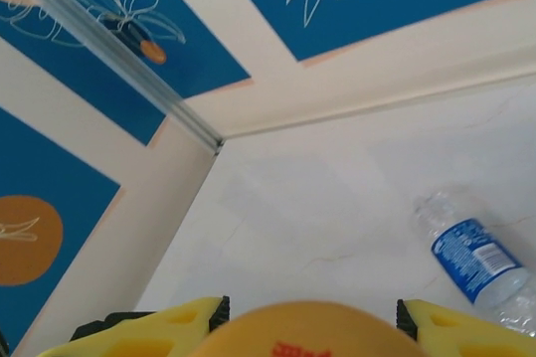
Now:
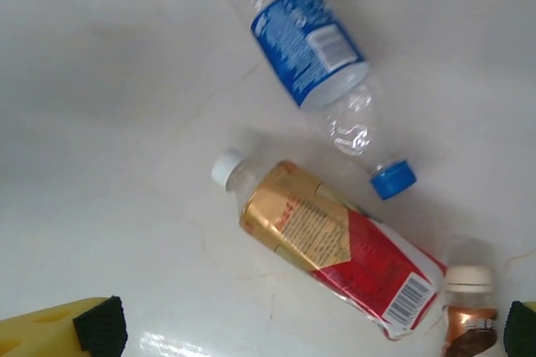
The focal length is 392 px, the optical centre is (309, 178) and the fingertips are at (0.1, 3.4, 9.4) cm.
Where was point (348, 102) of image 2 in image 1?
[516, 301]
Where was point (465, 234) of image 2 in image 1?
out of view
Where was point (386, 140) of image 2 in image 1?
out of view
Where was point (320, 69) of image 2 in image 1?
[486, 273]
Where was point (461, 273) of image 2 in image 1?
out of view
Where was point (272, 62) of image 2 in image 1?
[449, 271]
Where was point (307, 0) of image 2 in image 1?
[470, 228]
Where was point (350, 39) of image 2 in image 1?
[507, 252]
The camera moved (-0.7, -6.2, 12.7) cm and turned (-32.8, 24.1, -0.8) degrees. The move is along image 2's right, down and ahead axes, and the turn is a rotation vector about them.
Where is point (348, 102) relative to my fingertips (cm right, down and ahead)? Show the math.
In image 1: (516, 301)
Lens distortion: small
Without the rotation = (516, 301) rotated by (32.8, -24.1, 0.8) degrees = (330, 67)
Disparity in y = 67 - 102 = -35 px
Pixels from centre = 67 - 178 = -111 px
Depth = (focal length * move down - pixels from centre * move ahead) / disparity = (392 * (-6.2) - (-111) * 12.7) / (-35) = (-2430.4 - (-1409.7)) / (-35) = -1020.7 / (-35) = 29.2 cm
Right of the camera = (x - centre x) * depth / focal length = (348 - 309) * 29.2 / 392 = 2.9 cm
Down from the camera = (y - centre y) * depth / focal length = (102 - 178) * 29.2 / 392 = -5.7 cm
From the fingertips = (right, down, depth) - fingertips = (2.9, -5.7, 29.2) - (0.1, 3.4, 9.4) = (2.8, -9.1, 19.8) cm
If I closed now, would that point be between the fingertips? no
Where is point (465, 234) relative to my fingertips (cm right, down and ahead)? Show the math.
In image 1: out of view, so can't triangulate
Depth by eye ≈ 30.1 cm
Right of the camera = (x - centre x) * depth / focal length = (465 - 309) * 30.1 / 392 = 12.0 cm
Down from the camera = (y - centre y) * depth / focal length = (234 - 178) * 30.1 / 392 = 4.3 cm
From the fingertips = (right, down, depth) - fingertips = (12.0, 4.3, 30.1) - (0.1, 3.4, 9.4) = (11.9, 0.9, 20.7) cm
If I closed now, would that point be between the fingertips? no
